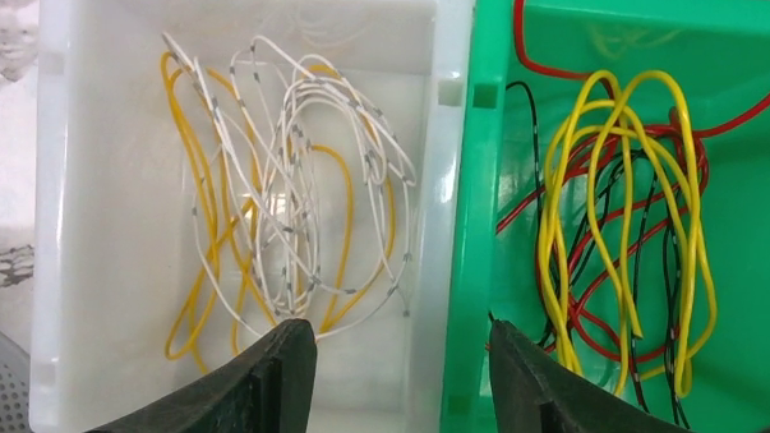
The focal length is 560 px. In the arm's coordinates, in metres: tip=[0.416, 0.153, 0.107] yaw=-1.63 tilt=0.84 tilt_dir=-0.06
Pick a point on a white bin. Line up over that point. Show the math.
White bin: pixel (381, 15)
Where the gripper would land: (401, 326)
Offset right in the image ≈ -0.005 m
Offset up in the image ≈ 0.092 m
Image right, in the arm's axes = (cos(yaw), sin(yaw)) = (cos(-1.63), sin(-1.63)) = (-0.059, -0.998)
Image up, in the arm's axes = (-sin(yaw), cos(yaw)) = (0.998, -0.059)
Move = offset right * image right + offset up * image up = -0.005 * (-0.059, -0.998) + 0.092 * (0.998, -0.059) = (0.092, 0.000) m
New position = tip + move = (0.416, 0.153) + (0.092, 0.000) = (0.508, 0.153) m
Distance to move = sqrt(0.092^2 + 0.000^2) = 0.092 m
Lined up before the move (within 0.02 m)? 0.092 >= 0.02, so no
